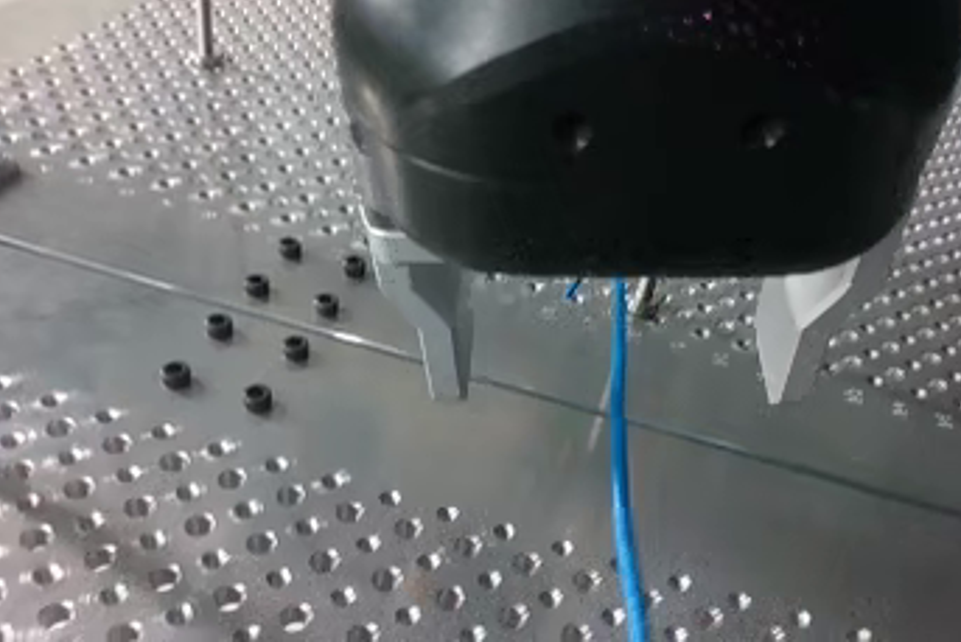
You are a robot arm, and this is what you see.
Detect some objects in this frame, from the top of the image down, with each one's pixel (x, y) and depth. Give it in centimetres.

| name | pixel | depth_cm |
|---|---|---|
| black screw | [354, 264] | 37.3 |
| black screw | [256, 284] | 35.1 |
| black screw | [326, 304] | 35.0 |
| metal post | [643, 306] | 39.4 |
| black screw | [219, 326] | 32.7 |
| black screw | [295, 349] | 32.6 |
| black screw | [175, 377] | 30.3 |
| black screw | [256, 396] | 30.8 |

